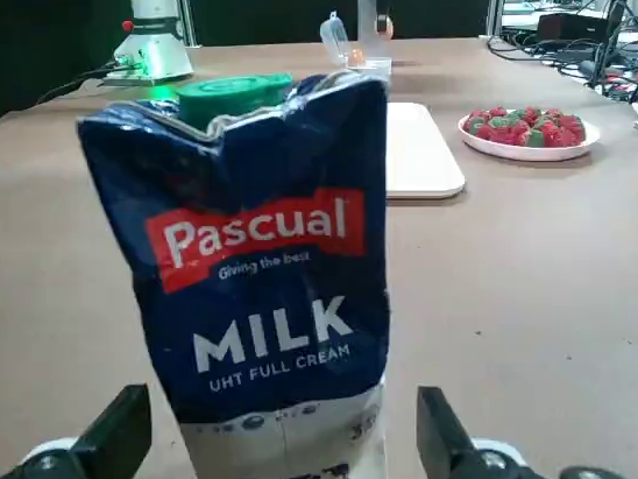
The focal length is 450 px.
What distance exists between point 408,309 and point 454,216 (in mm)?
162

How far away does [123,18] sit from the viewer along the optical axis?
1.196 meters

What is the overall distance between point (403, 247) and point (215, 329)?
315mm

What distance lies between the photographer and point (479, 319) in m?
0.324

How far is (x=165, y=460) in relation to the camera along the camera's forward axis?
238 millimetres

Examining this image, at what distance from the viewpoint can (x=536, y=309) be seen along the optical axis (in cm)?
33.2

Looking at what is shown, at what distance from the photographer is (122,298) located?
362 mm

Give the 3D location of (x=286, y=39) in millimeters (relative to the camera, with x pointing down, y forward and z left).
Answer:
(-743, 1653, 119)

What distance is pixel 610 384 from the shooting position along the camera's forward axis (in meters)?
0.271

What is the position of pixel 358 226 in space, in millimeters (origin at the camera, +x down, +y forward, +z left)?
(-3, 109, -9)

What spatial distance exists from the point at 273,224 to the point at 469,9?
176.0 centimetres

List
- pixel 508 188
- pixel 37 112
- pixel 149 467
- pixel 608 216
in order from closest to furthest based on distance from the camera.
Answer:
pixel 149 467
pixel 608 216
pixel 508 188
pixel 37 112

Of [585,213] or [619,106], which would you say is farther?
[619,106]

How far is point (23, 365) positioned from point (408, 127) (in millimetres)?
573

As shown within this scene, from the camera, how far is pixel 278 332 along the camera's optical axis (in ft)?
0.389

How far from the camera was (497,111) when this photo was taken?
67.2 cm

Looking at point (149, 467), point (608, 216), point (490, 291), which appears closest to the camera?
point (149, 467)

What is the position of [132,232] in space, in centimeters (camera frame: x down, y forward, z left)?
(-0.2, 10.0, 4.2)

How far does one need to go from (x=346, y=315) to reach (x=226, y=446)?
0.055 metres

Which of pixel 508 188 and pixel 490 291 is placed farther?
pixel 508 188

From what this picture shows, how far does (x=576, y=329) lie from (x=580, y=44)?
1.165 meters

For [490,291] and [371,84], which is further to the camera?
[490,291]

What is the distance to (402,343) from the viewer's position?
0.307m
